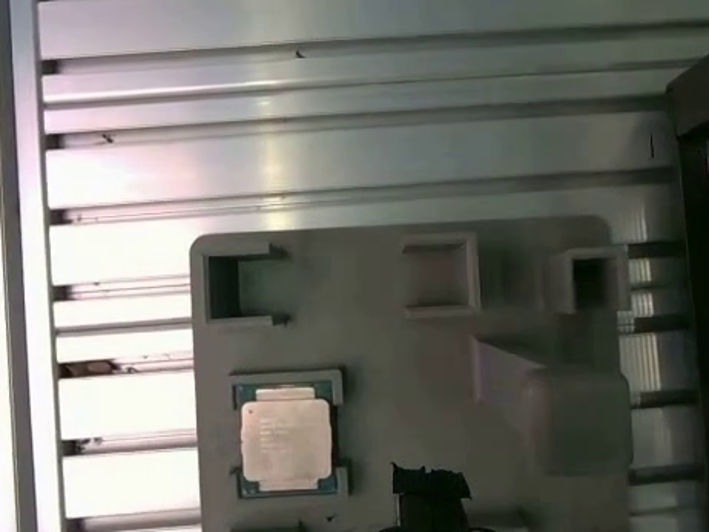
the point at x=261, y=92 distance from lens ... 32.3 centimetres
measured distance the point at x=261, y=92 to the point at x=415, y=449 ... 20.2 centimetres
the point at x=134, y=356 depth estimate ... 32.0 centimetres
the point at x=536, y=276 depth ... 30.8 centimetres
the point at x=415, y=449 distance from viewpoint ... 30.7 centimetres
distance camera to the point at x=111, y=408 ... 31.9 centimetres
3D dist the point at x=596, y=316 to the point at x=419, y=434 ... 10.9 centimetres
